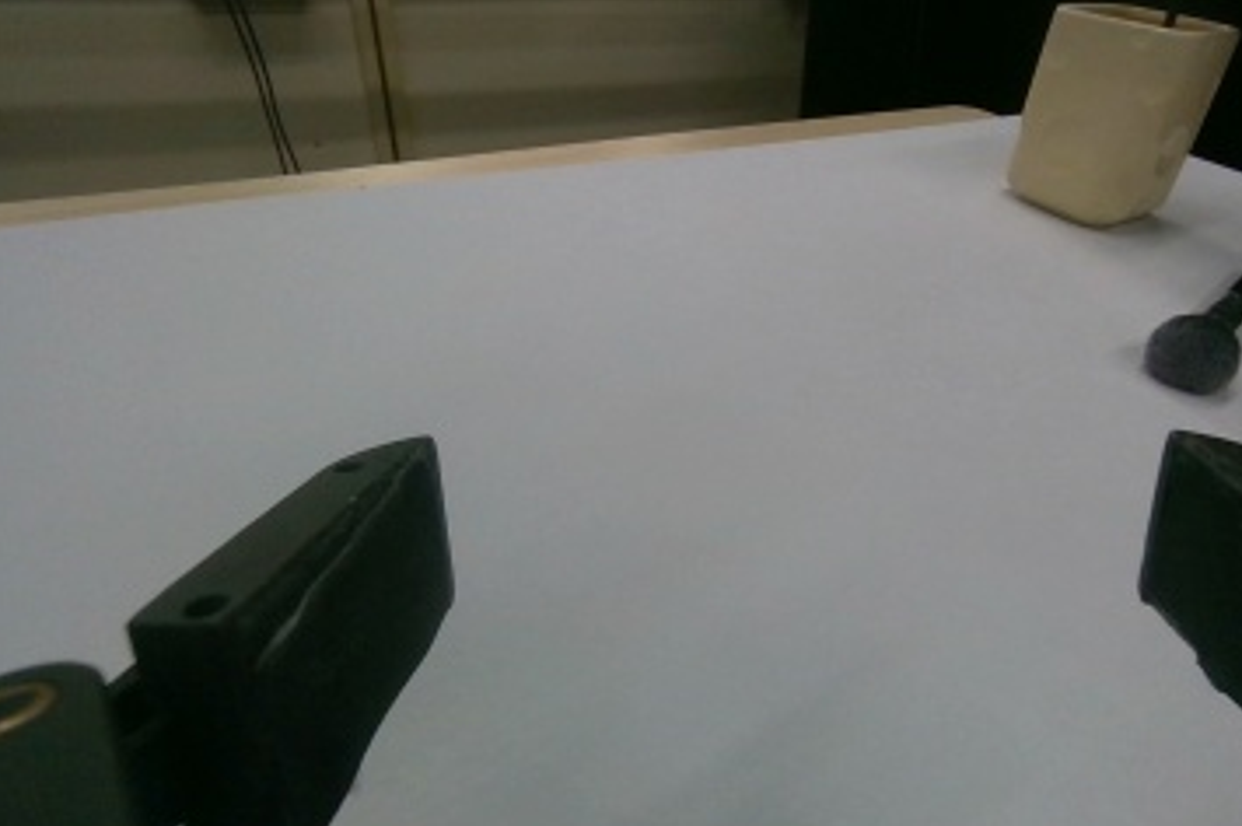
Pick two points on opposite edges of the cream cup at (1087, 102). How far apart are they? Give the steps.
True size ~ 9.7 cm
Edge pixels: (1030, 85), (1193, 136)
Apparent size = sqrt((1193 - 1030)**2 + (136 - 85)**2) = 171 px
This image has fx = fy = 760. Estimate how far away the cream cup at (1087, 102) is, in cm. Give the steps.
Depth = focal length * true size / apparent size = 760 * 9.7 / 171 = 43.1 cm
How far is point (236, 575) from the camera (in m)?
0.063
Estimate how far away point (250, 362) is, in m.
0.268
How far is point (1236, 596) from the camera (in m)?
0.078
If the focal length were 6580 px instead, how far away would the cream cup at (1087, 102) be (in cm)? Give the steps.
Depth = focal length * true size / apparent size = 6580 * 9.7 / 171 = 373.3 cm
